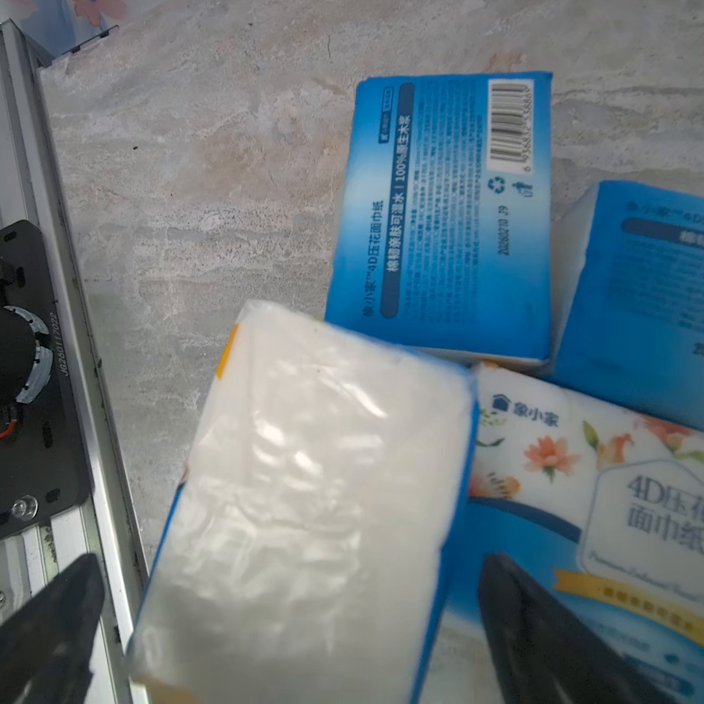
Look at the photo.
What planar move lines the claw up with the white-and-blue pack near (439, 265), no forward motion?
Move 2.3 inches right and 1.7 inches up.
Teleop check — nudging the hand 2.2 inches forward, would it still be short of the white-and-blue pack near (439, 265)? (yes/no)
yes
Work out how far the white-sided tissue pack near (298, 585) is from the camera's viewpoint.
Looks like 3.5 inches.
